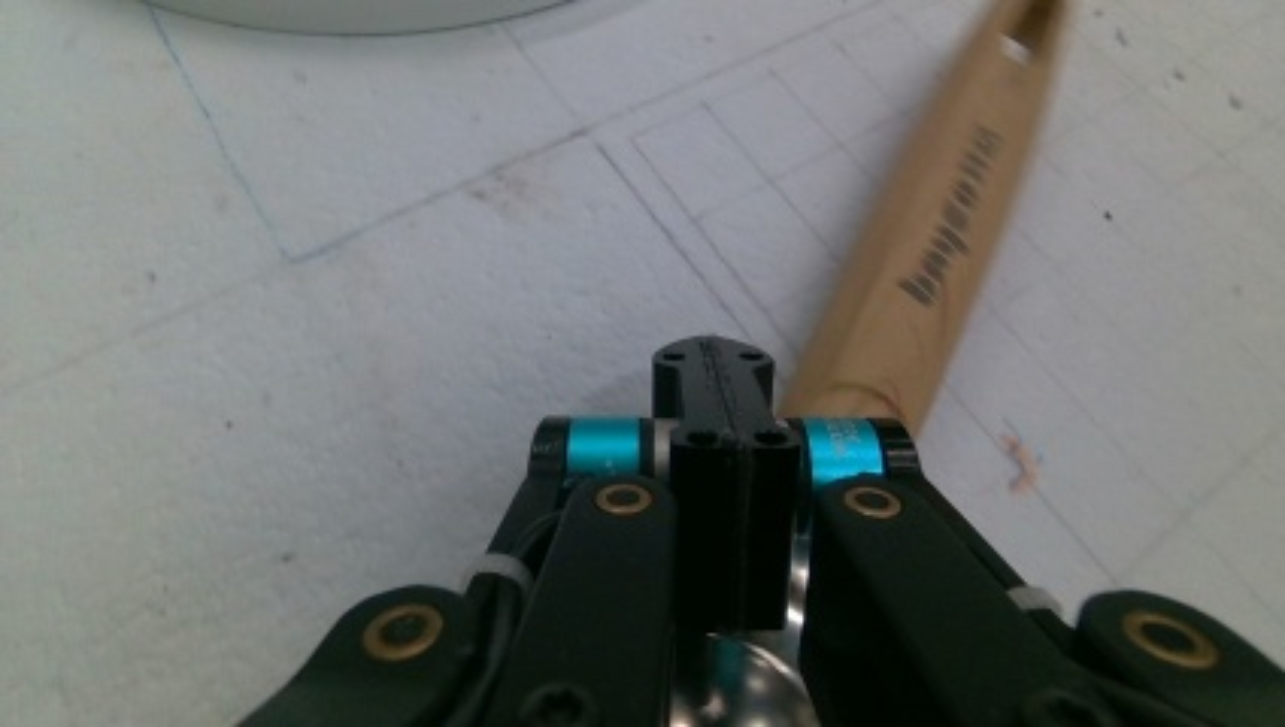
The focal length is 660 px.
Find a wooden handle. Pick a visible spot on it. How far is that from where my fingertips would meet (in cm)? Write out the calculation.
Where the fingertips would meet: at (702, 400), depth ≈ 11.2 cm
Wooden handle: at (877, 355), depth ≈ 9.6 cm
Forward = object depth − fingertip depth = 9.6 − 11.2 = -1.6 cm
Right of the fingertips ≈ 2.4 cm
Down from the fingertips ≈ -0.7 cm
Distance = √(forward² + right² + down²) = √((-1.6)² + 2.4² + (-0.7)²) = 3.0 cm
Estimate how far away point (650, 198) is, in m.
0.131
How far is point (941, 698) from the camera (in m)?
0.047
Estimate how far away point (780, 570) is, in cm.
7.5
